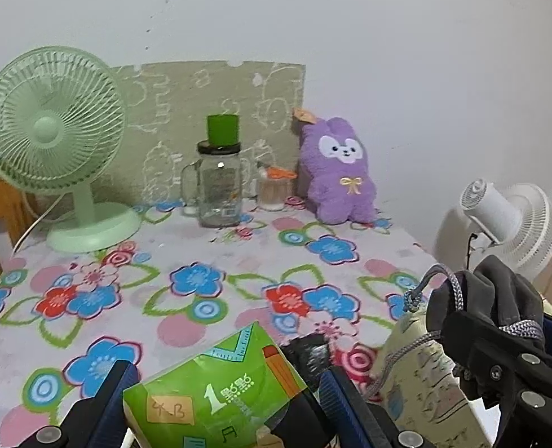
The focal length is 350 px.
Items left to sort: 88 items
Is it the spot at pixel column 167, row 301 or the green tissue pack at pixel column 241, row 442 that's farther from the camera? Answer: the spot at pixel column 167, row 301
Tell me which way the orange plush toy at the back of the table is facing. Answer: The plush toy is purple, not orange; it faces the camera.
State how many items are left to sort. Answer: 88 items
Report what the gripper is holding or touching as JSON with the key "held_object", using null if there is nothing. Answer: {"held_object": "green packet"}
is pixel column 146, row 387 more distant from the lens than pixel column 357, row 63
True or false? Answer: false
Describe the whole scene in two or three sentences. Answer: A table covered with a colourful floral cloth stands against a pale wall, with a light green fan, a glass jar with a green top and a purple plush toy toward the back. A green packet is at the gripper in the foreground. On the right are a white fan and a dark grey bundle with a cord.
